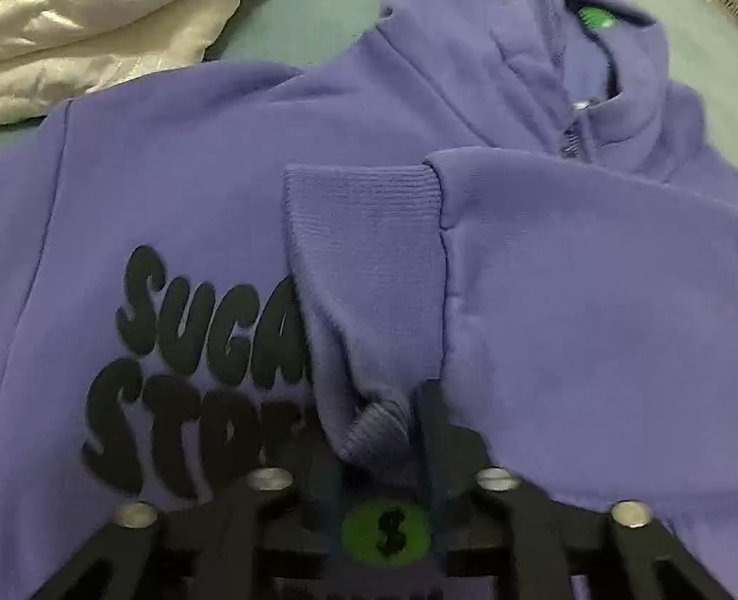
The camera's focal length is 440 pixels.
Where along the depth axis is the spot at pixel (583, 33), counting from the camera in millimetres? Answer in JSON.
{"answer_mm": 259}

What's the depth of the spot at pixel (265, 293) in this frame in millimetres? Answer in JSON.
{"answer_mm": 132}

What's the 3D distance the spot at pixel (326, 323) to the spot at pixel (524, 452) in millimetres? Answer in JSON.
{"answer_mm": 70}

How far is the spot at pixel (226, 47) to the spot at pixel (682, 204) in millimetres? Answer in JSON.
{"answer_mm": 243}

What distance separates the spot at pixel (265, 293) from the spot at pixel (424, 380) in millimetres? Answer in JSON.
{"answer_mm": 54}

